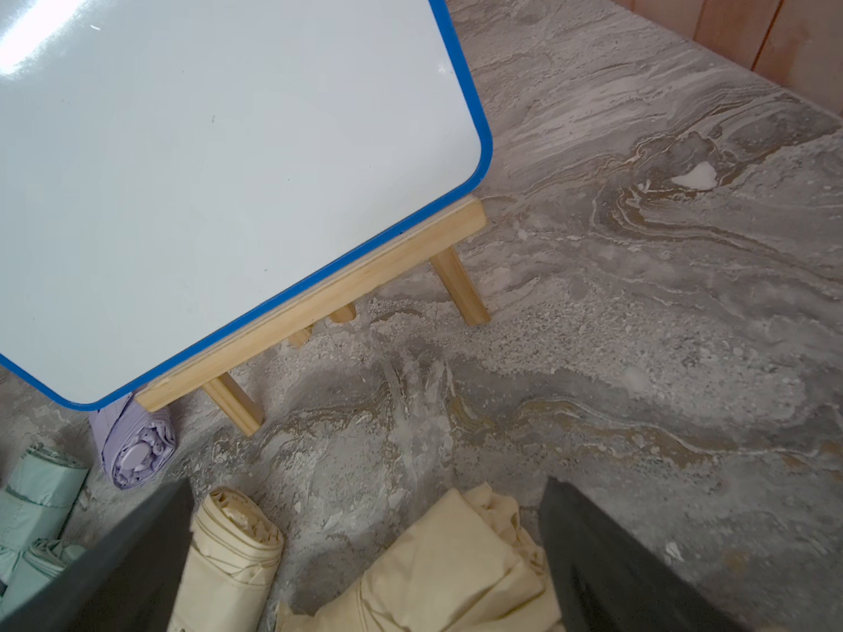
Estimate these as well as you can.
> For a straight-on approach to the cream umbrella at x=461, y=563, what lateral and vertical repositioning does the gripper need first?
A) 1.4 inches right and 3.0 inches down
B) 1.4 inches left and 3.0 inches down
C) 1.4 inches left and 3.0 inches up
D) 1.4 inches right and 3.0 inches up
A) 1.4 inches right and 3.0 inches down
> Estimate depth: the cream umbrella at x=461, y=563.
A) 3.1 inches
B) 1.5 inches
C) 6.1 inches
C) 6.1 inches
